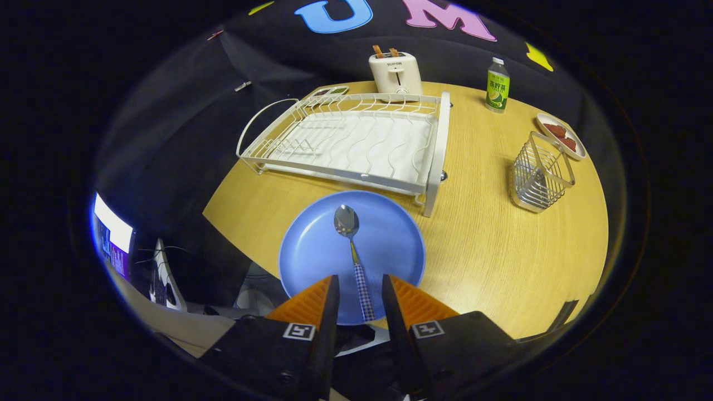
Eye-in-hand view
- Which is nearer to the camera, would you say: the surface at (269, 259) or the surface at (371, 122)?
- The surface at (269, 259)
- Who's farther from the camera here, the surface at (279, 215) or the surface at (245, 258)?
- The surface at (245, 258)
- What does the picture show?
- A gripper with orange-and-black fingers is at a blue plate holding a spoon, with a white dish rack, a toaster, a green bottle, a wire basket and a small dish on a wooden table behind it.
- What distance separates the blue plate at pixel (317, 250) from the camera, in millimetres? A rough figure will do.
- 242 millimetres
- Please determine whether the metal spoon at pixel (351, 245) is closer to the camera than the white toaster at pixel (395, 73). Yes or no?
- Yes
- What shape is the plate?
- Round
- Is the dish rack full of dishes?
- No, the dish rack is empty.
